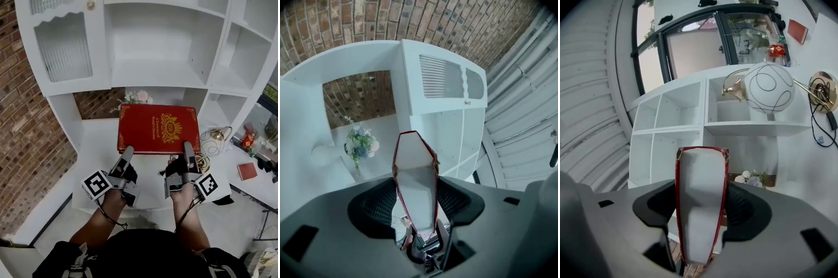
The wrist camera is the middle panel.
Is the distance from the camera to the surface at 402,99 smaller than the distance from the camera to the book at 416,178? Reply YES or NO. Answer: NO
What's the camera depth reading for the surface at 461,122? No need to be exact. Tell me briefly. Answer: I'd estimate 46 cm.
is the surface at 477,126 closer than 40 cm to the camera
Reply YES or NO. Answer: NO
